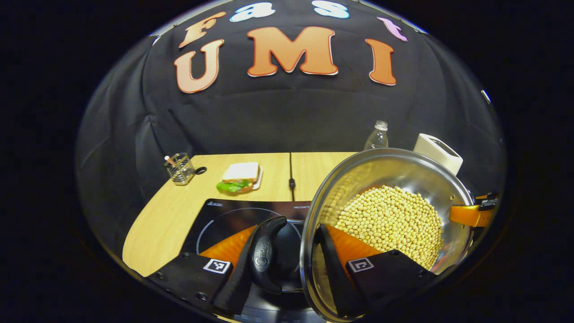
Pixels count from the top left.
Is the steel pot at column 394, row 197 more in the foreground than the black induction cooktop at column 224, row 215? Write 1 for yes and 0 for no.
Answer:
1
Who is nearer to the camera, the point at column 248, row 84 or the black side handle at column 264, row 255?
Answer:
black side handle at column 264, row 255
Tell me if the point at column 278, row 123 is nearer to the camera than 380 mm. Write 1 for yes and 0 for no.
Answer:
0
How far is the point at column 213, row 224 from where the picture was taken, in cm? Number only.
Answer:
24.4
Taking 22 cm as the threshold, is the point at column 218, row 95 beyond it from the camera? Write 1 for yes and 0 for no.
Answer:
1
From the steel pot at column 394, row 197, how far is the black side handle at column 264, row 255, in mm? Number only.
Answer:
210
